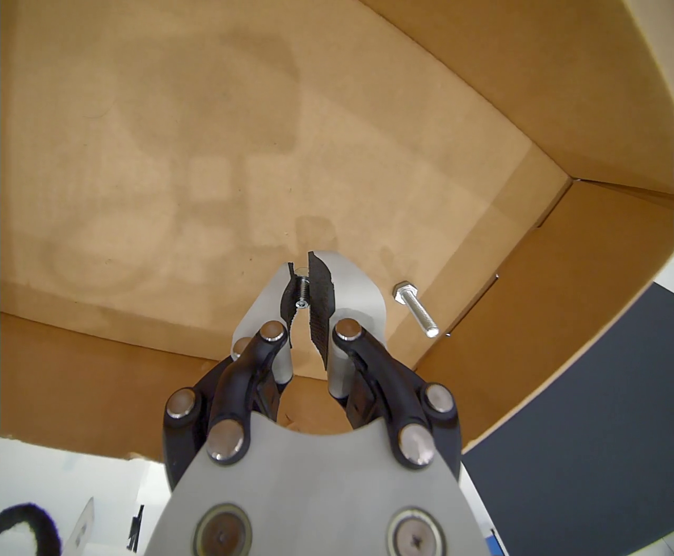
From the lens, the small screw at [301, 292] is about 12.5 cm away.
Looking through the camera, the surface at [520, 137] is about 12.3 cm away.
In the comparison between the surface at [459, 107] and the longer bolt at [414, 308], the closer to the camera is the surface at [459, 107].
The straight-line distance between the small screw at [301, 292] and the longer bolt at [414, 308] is 6.8 cm.
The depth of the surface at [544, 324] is 13.3 cm.
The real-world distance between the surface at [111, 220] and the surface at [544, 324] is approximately 22.9 cm.
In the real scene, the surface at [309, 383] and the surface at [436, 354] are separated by 9.9 cm, point to point.
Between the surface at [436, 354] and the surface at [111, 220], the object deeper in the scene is the surface at [436, 354].
